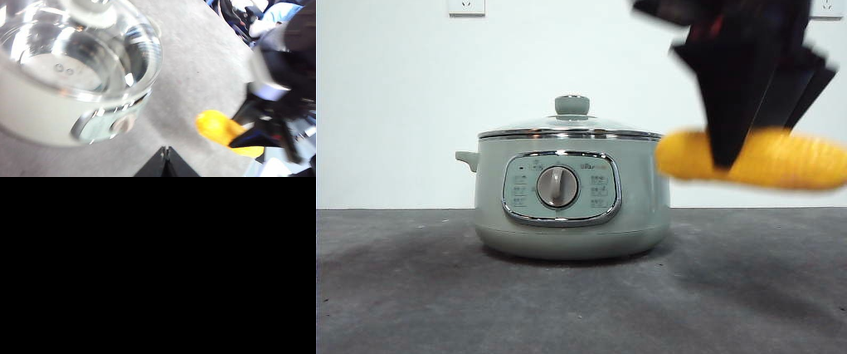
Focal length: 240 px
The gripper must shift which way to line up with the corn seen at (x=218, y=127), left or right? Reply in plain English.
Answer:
Right for the corn seen at (x=218, y=127).
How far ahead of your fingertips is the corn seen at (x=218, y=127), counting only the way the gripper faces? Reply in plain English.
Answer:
Still 8.5 in.
